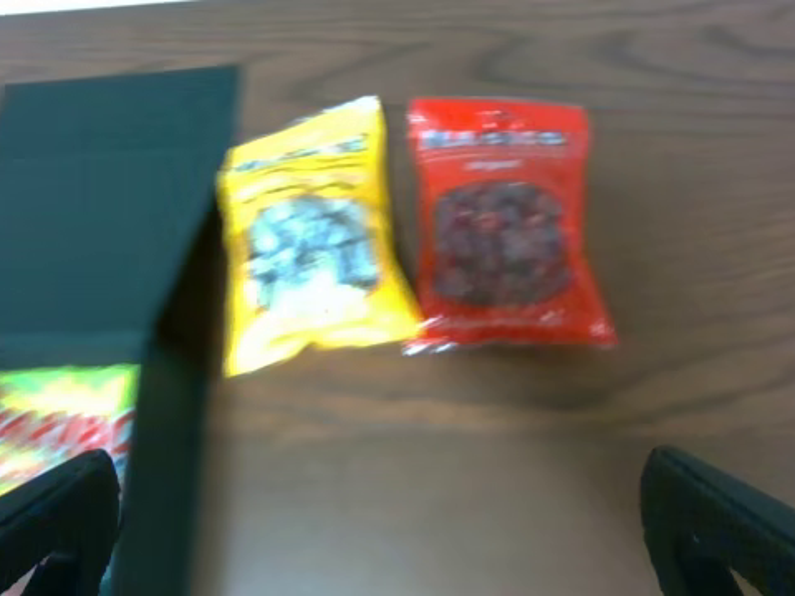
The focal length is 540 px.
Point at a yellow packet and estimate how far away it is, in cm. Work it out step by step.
Location: (318, 290)
Opposite edges: (227, 249), (390, 220)
Apparent size = sqrt((390 - 227)^2 + (249 - 220)^2) = 166 px
True size ≈ 10.2 cm
Depth = focal length * true size / apparent size = 540 * 10.2 / 166 = 33.2 cm
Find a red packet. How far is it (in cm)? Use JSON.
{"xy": [505, 287], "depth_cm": 29.8}
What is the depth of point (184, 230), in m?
0.310
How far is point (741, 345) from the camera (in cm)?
30.1
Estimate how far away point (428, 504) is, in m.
0.287
